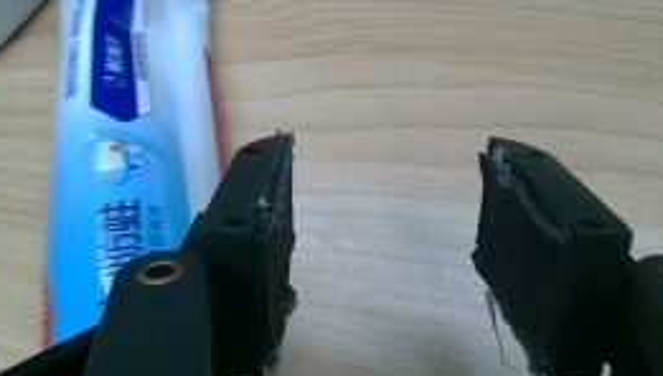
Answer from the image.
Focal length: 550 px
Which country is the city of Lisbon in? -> Portugal
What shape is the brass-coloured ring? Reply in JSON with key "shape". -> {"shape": "round"}
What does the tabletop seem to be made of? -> Light-coloured wood
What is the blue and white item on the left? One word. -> Toothpaste
Work out how far the toothpaste tube near (128, 135) is from the point at (328, 257). Report lengths in inches. -> 2.2 in
I need the actual distance from the point at (610, 194) to the point at (473, 359), not the on-screen one. Report lengths in inches. -> 2.4 in
As seen in the photo, which lies farther from the camera: the point at (623, 31) or the point at (3, 273)? -> the point at (623, 31)
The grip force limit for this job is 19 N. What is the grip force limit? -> The grip force limit is 19 N.
